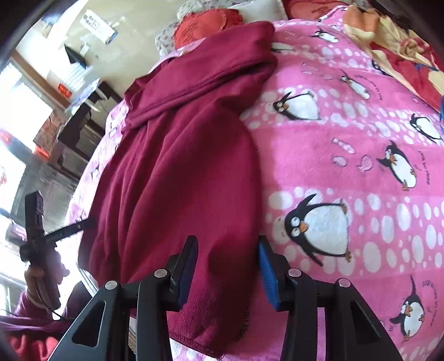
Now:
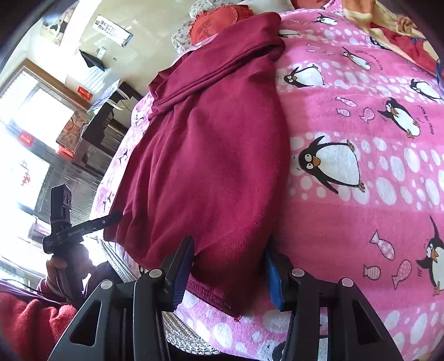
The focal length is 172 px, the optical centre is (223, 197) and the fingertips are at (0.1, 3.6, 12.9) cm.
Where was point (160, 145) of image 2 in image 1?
[132, 167]
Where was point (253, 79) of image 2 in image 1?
[236, 102]
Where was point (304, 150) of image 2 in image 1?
[291, 211]
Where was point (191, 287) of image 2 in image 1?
[174, 336]
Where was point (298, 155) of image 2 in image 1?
[284, 218]
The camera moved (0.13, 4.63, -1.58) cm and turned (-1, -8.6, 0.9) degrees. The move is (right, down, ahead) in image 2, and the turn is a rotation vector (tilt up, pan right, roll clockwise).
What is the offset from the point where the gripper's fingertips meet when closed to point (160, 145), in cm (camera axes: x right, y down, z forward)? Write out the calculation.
Same point in image 1: (132, 167)
Lens distortion: too large to triangulate
Depth ≈ 28.6 cm
Right of the camera ≈ -11.3 cm
Down from the camera ≈ -9.4 cm
From the fingertips = (right, down, depth) - fingertips = (-11.3, -9.4, 28.6) - (0.1, 3.6, 12.9) = (-11.4, -13.0, 15.7) cm
Would closing now pinch that exact spot? no
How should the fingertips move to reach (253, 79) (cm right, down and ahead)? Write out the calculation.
Same point in image 1: (236, 102)
Lens distortion: too large to triangulate
Depth ≈ 17.9 cm
Right of the camera ≈ 3.8 cm
Down from the camera ≈ -15.1 cm
From the fingertips = (right, down, depth) - fingertips = (3.8, -15.1, 17.9) - (0.1, 3.6, 12.9) = (3.7, -18.7, 5.0) cm
Would closing now pinch that exact spot? no
